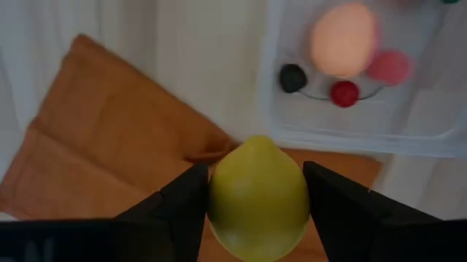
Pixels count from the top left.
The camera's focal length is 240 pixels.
[INFO] distance, fingertips to the cloth at (115,137): 18.4 centimeters
